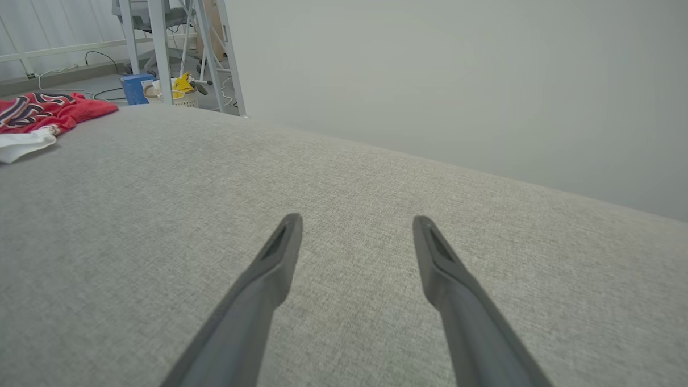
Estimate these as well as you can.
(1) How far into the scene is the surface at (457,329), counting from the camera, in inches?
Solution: 2.6
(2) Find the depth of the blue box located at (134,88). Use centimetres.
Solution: 144.7
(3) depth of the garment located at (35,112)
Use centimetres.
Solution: 33.1
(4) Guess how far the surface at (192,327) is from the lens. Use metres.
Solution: 0.125
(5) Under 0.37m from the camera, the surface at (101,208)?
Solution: yes
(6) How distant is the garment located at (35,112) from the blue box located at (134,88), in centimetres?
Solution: 139.6
